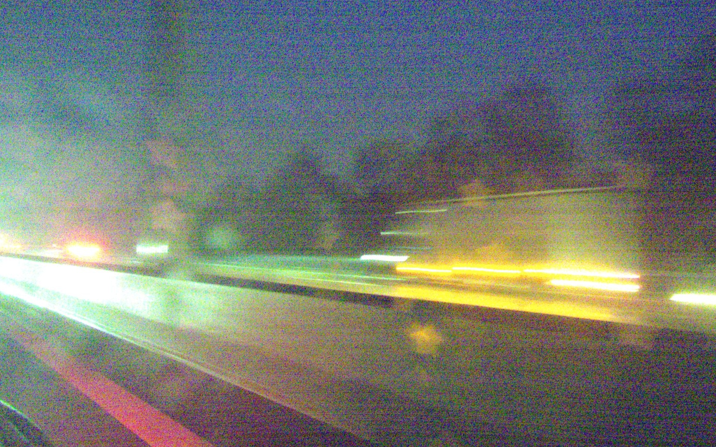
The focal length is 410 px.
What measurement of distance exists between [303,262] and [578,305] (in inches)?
1258

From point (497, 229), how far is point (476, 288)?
238 centimetres

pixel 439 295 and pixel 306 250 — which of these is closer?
pixel 439 295

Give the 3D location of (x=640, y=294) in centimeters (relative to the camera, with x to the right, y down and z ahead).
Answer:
(847, 208, 1229)

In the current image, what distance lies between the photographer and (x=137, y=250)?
71.2 m

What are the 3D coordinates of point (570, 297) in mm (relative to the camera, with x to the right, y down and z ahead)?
(7068, 2391, 13611)

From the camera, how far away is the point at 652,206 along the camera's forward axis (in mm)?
12186

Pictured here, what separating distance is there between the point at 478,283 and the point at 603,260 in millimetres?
4270

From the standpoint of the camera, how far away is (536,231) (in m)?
14.3

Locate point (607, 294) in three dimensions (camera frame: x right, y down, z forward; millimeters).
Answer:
(7859, 2195, 12922)

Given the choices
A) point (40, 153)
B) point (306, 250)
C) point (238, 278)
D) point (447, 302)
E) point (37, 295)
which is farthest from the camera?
point (306, 250)

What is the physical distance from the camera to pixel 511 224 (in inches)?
585

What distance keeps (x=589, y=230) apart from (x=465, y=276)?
460cm

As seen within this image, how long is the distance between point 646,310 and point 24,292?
17279mm

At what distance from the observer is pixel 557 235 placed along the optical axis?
13.9m

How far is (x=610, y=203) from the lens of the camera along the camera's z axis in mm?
12906

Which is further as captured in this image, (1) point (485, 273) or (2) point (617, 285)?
(1) point (485, 273)

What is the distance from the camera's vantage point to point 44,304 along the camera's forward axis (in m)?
9.10

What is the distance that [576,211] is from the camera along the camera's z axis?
1354cm

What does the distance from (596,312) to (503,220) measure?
4183mm

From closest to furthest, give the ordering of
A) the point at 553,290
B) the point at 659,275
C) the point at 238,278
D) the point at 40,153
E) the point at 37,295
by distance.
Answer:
the point at 40,153, the point at 238,278, the point at 37,295, the point at 659,275, the point at 553,290

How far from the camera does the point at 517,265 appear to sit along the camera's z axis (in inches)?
576

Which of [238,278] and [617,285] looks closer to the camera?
[238,278]
